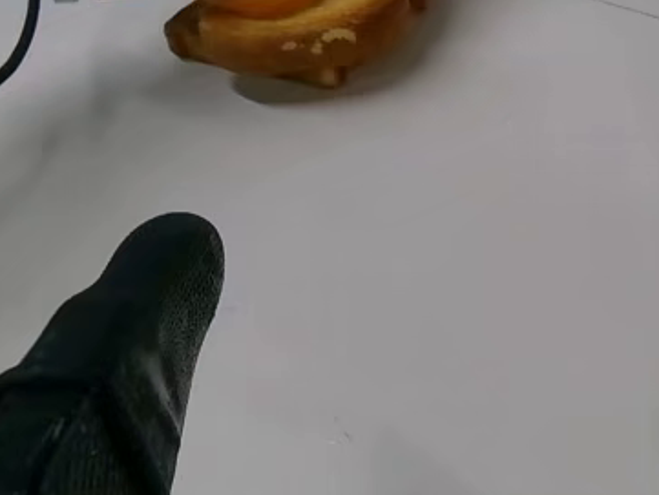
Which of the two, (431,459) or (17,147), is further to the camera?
(17,147)

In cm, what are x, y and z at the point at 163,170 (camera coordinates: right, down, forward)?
(-6.9, -3.2, 30.3)

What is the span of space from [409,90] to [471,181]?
0.214 feet

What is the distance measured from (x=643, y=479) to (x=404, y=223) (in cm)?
11.3

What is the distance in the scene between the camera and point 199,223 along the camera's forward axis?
0.333ft

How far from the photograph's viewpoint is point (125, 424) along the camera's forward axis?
0.071m

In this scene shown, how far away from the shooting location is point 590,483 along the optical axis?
0.176 metres

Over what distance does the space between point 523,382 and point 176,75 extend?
0.231 metres

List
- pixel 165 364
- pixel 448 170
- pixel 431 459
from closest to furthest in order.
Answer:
pixel 165 364 < pixel 431 459 < pixel 448 170

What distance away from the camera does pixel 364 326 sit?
0.224m

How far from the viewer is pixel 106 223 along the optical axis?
0.947 ft

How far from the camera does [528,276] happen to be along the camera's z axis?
222mm

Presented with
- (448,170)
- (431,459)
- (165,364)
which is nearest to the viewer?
(165,364)

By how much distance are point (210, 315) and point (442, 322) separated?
127 mm

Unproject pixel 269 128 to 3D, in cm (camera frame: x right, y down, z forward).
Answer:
(-2.5, -5.1, 30.7)

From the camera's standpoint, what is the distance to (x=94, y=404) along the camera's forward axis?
0.219 feet

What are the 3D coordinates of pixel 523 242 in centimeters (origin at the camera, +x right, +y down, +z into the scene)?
(6.3, -0.2, 23.1)

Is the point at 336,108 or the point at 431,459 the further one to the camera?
the point at 336,108

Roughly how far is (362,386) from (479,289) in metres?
0.047

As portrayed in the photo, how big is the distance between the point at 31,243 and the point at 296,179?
10.6 centimetres

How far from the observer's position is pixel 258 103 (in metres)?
0.321

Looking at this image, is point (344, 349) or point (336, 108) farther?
point (336, 108)

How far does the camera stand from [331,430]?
0.204 meters
